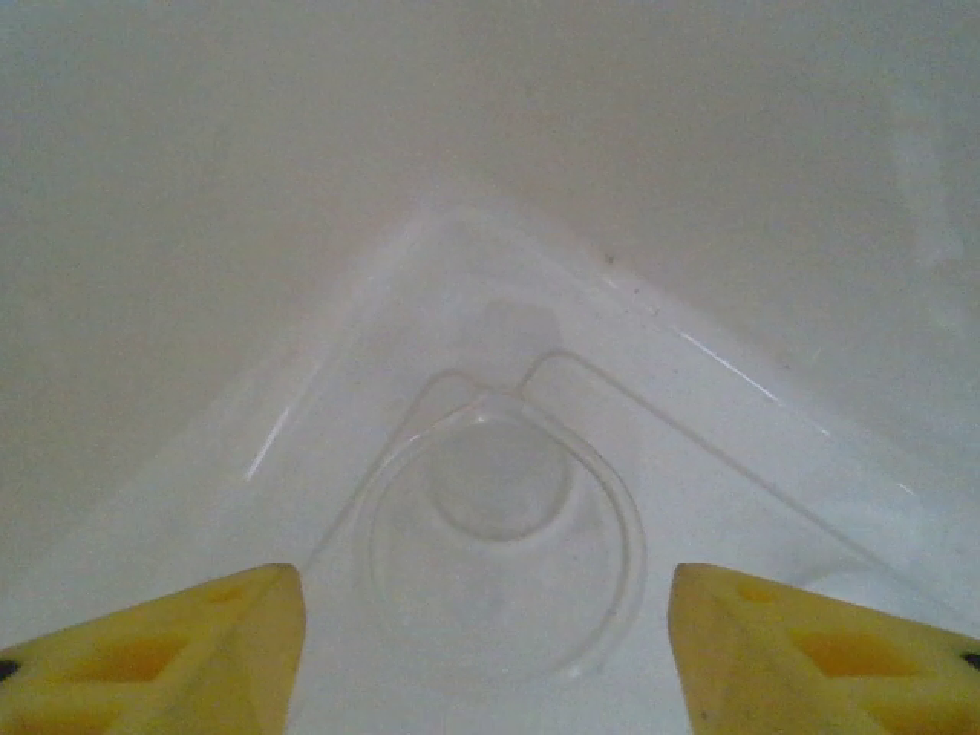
Tool frame: the tub at (231,230)'s up/down offset from the tool axis? Tell me briefly.
=> Estimate: 3.6cm up.
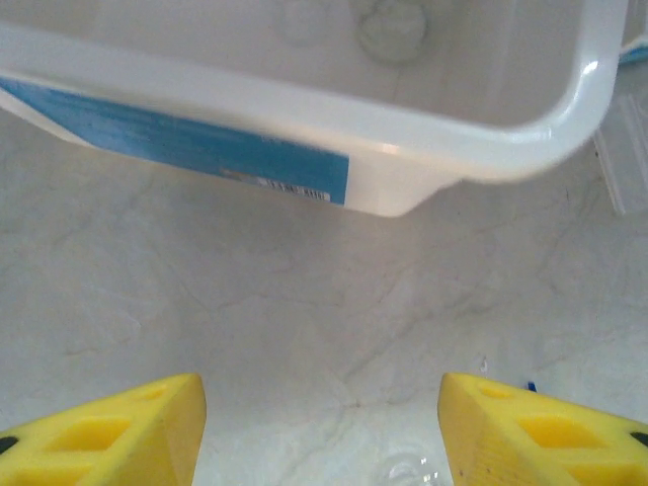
Tool frame: the blue label's up/down offset from the tool axis? Tell me briefly.
=> Estimate: 3.1cm up.
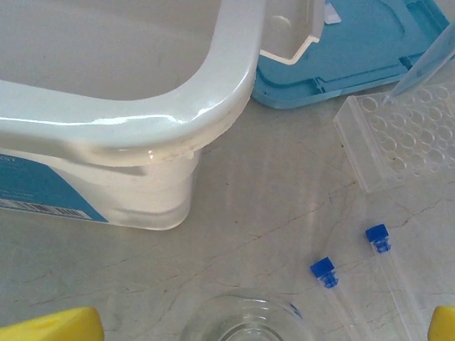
Tool frame: the tub at (192,99)'s up/down offset from the tool axis? Tell me briefly.
=> Estimate: 6.0cm up.
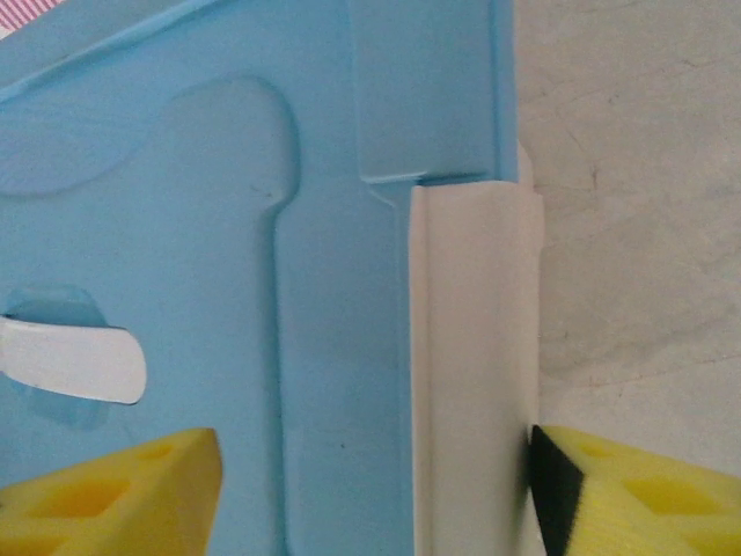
Tool frame: the white latch at (469,349)'s up/down offset from the tool axis? Tell me briefly.
=> Estimate: 2.2cm up.
